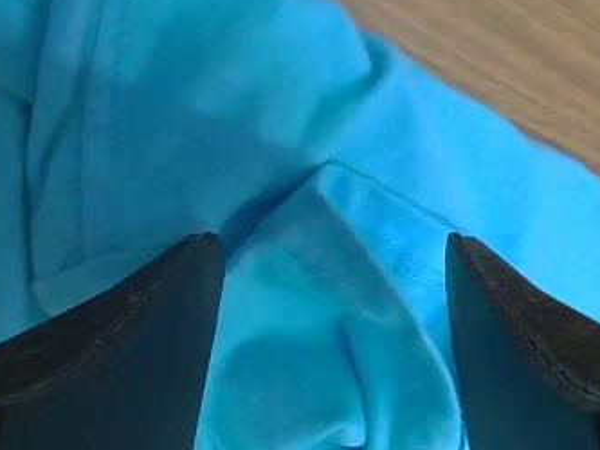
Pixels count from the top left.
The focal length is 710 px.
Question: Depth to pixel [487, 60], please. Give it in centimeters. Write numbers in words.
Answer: twenty-one centimetres

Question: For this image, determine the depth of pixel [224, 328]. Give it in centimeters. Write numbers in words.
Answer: eighteen centimetres

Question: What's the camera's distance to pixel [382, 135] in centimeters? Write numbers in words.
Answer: eighteen centimetres

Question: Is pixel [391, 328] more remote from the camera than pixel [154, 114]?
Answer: yes

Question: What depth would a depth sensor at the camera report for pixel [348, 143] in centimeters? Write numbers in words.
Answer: seventeen centimetres

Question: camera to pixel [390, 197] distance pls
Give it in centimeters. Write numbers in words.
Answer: nineteen centimetres

